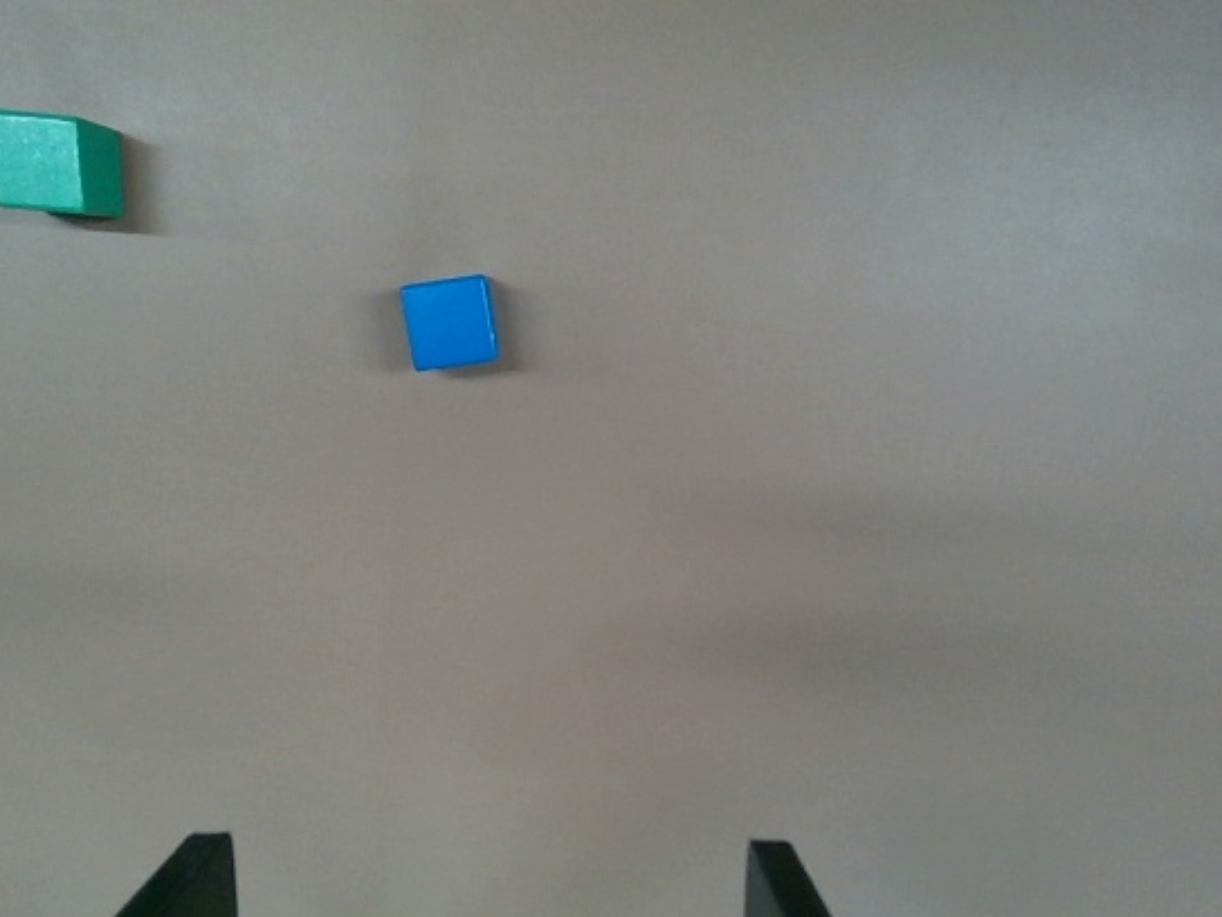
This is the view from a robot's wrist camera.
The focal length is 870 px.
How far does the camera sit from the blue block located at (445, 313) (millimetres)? 507 mm
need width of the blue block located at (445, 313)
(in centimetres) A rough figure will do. 5 cm
